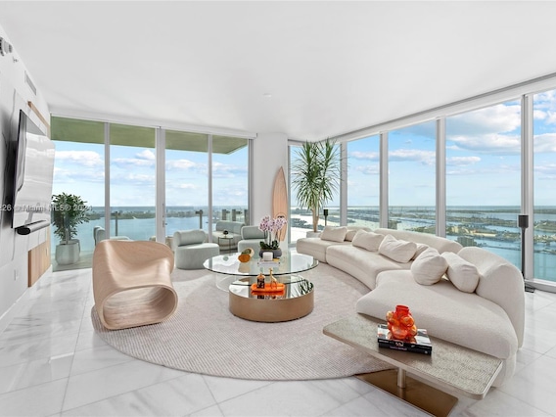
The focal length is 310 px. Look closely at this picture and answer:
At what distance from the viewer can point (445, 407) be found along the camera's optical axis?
1846mm

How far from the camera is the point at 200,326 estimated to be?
9.95 feet

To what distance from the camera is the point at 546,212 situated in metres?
4.27

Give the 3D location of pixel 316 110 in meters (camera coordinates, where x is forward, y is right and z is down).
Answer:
(5.51, 0.68, -1.74)

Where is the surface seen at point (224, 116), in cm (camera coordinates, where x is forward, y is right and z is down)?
(596, -102, -175)

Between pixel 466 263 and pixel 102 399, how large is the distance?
9.93 feet

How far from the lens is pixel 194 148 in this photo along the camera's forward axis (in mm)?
6781

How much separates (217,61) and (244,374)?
3.20 meters

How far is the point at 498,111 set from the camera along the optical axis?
4.75 meters

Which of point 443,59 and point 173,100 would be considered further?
point 173,100

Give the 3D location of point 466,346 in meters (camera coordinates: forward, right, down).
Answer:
(2.01, 1.22, 0.89)

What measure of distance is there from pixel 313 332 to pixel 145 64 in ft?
11.4

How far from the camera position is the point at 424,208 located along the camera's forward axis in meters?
5.77

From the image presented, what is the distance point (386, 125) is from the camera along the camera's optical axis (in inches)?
248

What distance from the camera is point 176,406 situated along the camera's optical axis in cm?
187

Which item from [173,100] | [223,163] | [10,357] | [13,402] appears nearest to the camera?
[13,402]

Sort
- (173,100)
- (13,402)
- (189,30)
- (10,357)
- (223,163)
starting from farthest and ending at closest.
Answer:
(223,163)
(173,100)
(189,30)
(10,357)
(13,402)

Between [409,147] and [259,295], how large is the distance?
4441mm

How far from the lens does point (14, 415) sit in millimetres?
1804

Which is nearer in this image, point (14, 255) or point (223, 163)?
point (14, 255)

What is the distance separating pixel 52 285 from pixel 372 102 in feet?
18.4

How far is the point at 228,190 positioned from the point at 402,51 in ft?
15.7

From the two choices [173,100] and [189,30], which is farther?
[173,100]
